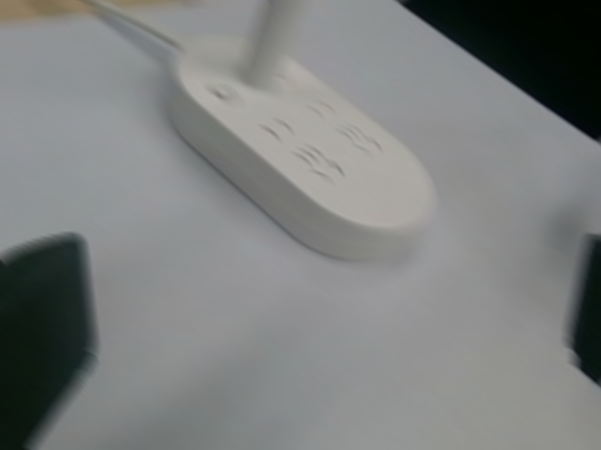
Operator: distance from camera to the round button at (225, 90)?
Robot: 11.0 inches
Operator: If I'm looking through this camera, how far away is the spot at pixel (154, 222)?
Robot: 9.5 inches
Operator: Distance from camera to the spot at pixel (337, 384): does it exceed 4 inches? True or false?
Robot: true
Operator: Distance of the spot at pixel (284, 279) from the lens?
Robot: 9.8 inches
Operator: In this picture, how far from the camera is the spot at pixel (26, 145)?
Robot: 9.6 inches
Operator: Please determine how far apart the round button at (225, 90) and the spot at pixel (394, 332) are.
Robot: 6.3 inches
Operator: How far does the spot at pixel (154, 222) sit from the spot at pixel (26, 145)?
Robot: 3.0 inches
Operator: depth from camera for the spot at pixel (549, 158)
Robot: 17.8 inches
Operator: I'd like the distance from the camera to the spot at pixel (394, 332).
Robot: 10.0 inches
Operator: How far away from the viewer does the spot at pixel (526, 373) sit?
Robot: 10.6 inches
